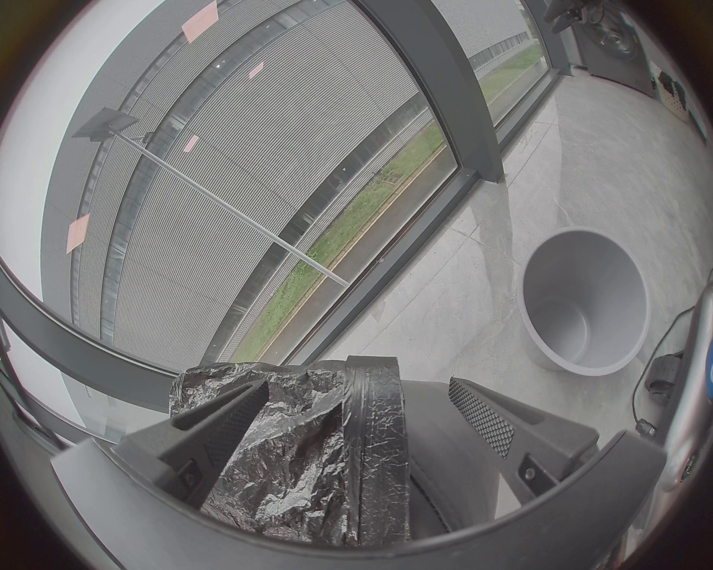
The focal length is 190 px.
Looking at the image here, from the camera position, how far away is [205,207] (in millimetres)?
398

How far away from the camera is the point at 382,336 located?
2.068 feet

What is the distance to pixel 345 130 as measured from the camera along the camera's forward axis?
1.470ft

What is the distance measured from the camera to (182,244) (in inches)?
16.22

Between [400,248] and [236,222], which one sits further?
[400,248]

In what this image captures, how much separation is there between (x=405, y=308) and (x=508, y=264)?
346 millimetres

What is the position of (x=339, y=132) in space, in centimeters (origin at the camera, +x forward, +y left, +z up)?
(44.5, 4.7, 42.6)

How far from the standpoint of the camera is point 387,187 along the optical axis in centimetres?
60.0

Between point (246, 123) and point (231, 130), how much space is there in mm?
40

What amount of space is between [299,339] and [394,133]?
85.0 centimetres

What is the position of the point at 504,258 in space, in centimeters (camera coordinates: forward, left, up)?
(47.3, -42.9, 8.2)

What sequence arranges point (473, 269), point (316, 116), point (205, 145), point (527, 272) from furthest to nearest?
point (473, 269)
point (316, 116)
point (205, 145)
point (527, 272)

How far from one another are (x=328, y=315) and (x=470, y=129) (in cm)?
85.1

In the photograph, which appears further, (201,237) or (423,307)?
(423,307)

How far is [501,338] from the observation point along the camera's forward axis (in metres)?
0.404

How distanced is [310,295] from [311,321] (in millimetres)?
132

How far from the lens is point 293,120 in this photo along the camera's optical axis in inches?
14.97

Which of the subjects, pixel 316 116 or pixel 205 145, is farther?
pixel 316 116

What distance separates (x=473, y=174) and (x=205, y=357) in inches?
50.37

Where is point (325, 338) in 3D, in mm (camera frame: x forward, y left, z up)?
(736, 123, -205)

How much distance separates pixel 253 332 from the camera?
0.674 m

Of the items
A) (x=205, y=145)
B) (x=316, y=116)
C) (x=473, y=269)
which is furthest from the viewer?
(x=473, y=269)

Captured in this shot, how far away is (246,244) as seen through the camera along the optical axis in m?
0.505
